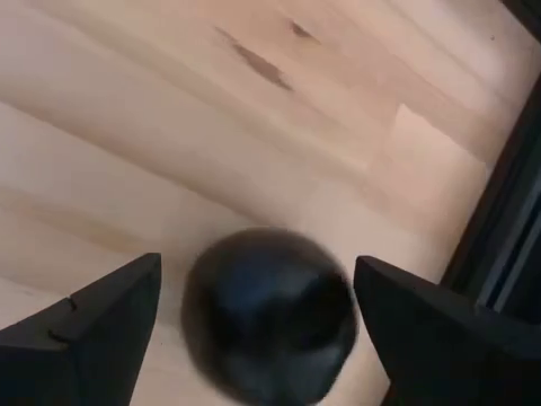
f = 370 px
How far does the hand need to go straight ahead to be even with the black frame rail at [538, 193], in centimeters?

about 7.8 cm

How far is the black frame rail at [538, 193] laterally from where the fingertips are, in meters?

0.145 m right

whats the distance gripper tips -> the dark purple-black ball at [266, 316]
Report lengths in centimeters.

about 1.4 cm

